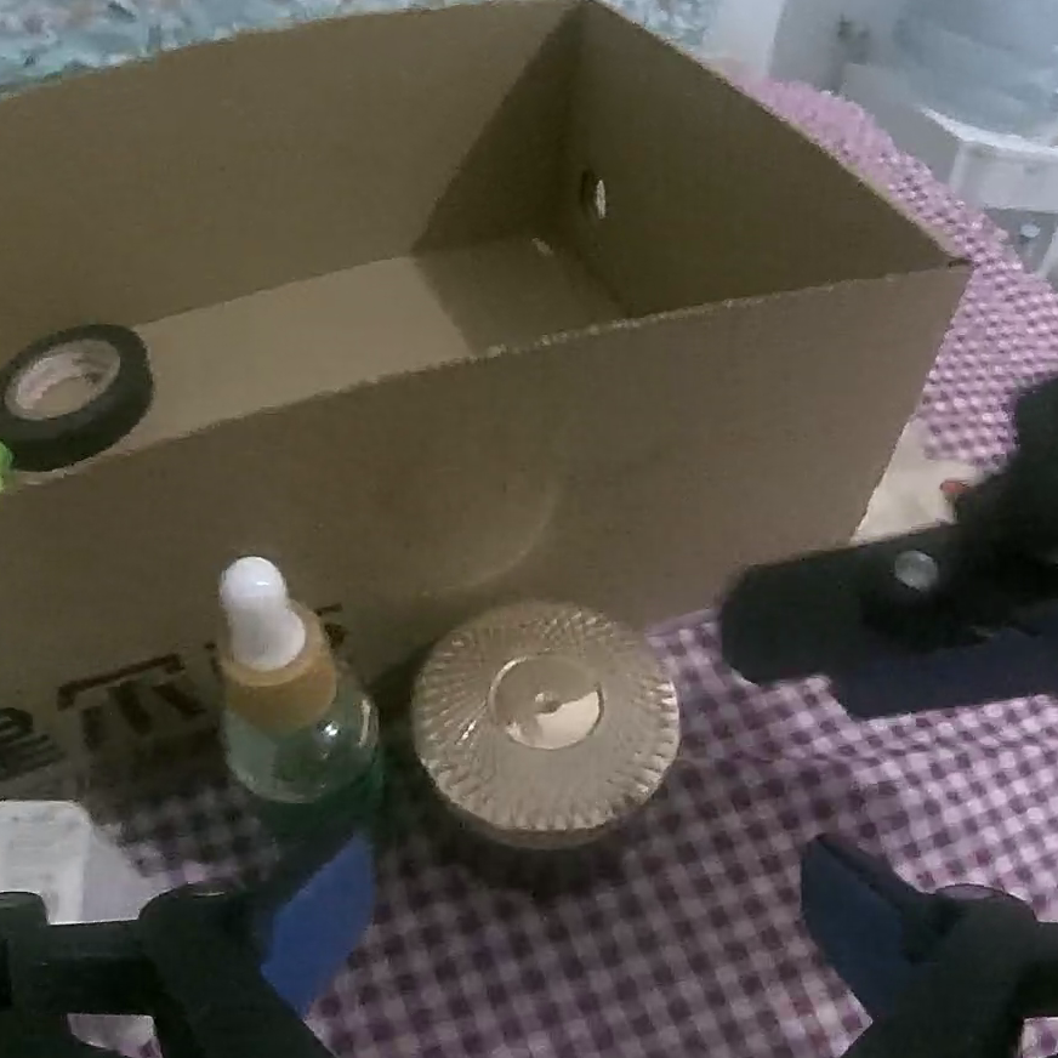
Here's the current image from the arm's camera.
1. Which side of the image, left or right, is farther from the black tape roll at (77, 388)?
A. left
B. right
B. right
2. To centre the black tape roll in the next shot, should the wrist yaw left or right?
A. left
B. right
A. left
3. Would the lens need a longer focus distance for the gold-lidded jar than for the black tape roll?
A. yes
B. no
B. no
